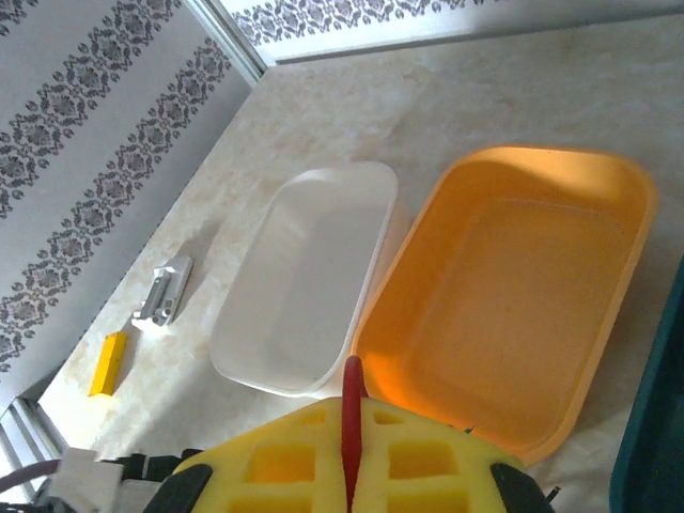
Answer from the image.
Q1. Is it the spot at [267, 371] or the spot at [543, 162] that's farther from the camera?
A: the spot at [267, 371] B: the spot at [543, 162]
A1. A

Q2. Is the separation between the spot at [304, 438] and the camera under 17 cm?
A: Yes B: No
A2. A

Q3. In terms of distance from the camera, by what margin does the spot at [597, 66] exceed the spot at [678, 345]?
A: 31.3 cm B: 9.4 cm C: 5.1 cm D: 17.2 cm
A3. D

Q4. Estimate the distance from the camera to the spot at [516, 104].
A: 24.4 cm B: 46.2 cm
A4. B

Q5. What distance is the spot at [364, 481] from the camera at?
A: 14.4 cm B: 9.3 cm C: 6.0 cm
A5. C

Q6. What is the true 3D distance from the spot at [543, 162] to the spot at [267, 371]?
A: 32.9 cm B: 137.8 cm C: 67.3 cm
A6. A

